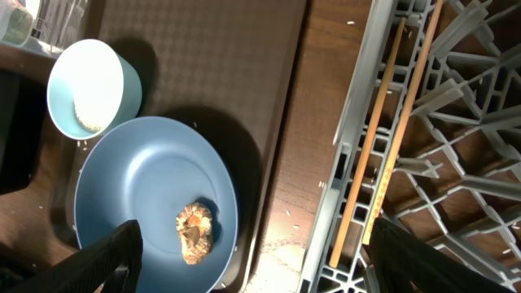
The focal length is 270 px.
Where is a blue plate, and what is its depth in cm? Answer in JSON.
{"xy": [155, 170], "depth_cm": 32.4}
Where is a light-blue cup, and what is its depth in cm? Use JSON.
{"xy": [91, 73], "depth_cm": 34.7}
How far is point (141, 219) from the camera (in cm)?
32.8
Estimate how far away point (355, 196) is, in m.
0.243
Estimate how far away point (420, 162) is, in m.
0.175
